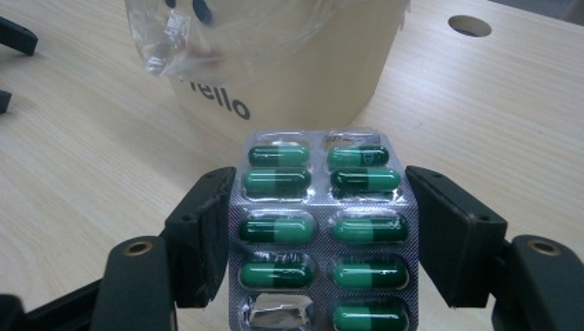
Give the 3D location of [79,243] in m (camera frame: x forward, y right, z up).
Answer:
(0.183, -0.131, -0.048)

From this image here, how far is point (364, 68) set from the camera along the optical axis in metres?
0.201

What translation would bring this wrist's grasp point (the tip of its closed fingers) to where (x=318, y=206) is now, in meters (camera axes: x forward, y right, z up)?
(-0.034, -0.002, -0.004)

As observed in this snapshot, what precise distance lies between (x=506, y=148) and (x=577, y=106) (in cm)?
10.2

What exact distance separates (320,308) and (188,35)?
0.143 m

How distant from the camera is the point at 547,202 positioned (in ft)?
0.690

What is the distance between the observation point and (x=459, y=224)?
0.227 feet

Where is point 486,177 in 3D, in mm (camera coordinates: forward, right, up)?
(221, 145, -9)

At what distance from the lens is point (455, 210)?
71 mm

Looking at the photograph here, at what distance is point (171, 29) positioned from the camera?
6.17 inches

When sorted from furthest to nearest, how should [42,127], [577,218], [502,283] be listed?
[42,127], [577,218], [502,283]

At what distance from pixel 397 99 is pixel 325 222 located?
0.221 meters

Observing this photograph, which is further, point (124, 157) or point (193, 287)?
point (124, 157)

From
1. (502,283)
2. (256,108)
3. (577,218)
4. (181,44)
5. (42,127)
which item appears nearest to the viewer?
(502,283)

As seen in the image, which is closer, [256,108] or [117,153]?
[256,108]

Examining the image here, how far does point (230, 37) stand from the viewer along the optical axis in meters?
0.139

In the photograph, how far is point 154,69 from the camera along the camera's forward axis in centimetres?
15.7

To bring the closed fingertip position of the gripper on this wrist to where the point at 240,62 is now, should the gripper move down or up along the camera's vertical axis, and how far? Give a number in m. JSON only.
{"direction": "up", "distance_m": 0.055}

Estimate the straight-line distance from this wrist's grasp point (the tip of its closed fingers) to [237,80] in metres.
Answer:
0.069

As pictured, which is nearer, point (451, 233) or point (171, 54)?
point (451, 233)

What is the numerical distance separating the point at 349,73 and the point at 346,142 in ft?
0.327

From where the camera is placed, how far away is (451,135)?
245mm

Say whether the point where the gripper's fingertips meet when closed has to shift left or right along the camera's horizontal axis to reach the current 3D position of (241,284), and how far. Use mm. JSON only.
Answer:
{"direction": "left", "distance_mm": 22}

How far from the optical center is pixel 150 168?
0.712ft

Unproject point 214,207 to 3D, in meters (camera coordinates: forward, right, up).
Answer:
(0.075, -0.019, -0.011)

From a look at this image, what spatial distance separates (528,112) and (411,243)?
0.878ft
